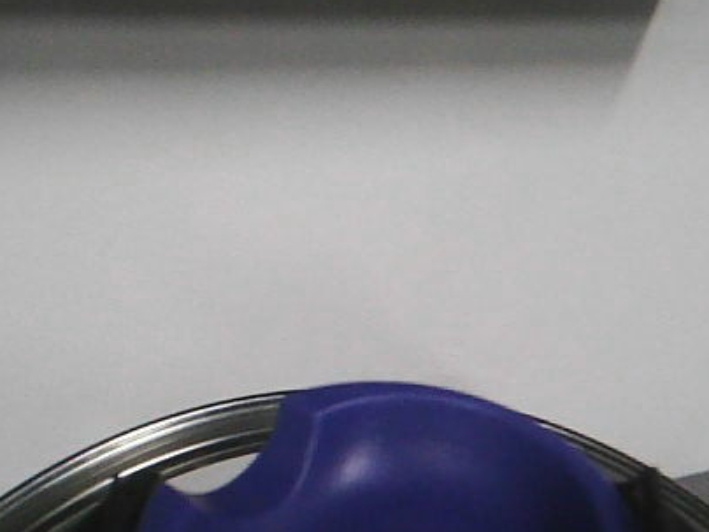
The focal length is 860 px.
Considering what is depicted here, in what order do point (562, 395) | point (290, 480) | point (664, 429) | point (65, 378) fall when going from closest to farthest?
point (290, 480) → point (65, 378) → point (562, 395) → point (664, 429)

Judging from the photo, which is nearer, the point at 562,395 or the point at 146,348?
the point at 146,348

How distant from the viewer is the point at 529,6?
378 millimetres

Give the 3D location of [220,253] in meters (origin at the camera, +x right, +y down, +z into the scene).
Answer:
(-0.057, -0.005, 0.371)

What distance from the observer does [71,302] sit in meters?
0.36

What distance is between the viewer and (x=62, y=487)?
0.536 feet

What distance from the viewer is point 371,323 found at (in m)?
0.41

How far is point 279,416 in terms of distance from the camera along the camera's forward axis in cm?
11.5

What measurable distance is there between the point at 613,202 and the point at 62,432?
28.1cm

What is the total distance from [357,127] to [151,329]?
0.403 ft

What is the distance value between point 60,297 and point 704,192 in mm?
319

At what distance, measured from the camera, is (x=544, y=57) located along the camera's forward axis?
1.278 feet

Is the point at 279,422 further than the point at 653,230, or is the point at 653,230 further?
the point at 653,230

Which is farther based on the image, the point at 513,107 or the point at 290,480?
the point at 513,107

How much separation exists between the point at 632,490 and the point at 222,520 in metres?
0.05

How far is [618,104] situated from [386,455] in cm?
33.7

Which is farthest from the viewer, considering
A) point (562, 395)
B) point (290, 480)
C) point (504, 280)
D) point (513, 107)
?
point (562, 395)

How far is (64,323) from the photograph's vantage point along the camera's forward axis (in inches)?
14.15

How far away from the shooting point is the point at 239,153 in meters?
0.36

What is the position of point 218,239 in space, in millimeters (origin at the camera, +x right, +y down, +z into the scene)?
(-57, -11, 369)

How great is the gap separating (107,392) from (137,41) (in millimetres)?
148

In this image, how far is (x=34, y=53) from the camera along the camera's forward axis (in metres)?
0.32

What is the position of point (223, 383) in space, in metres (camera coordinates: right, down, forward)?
(-0.059, 0.054, 0.395)
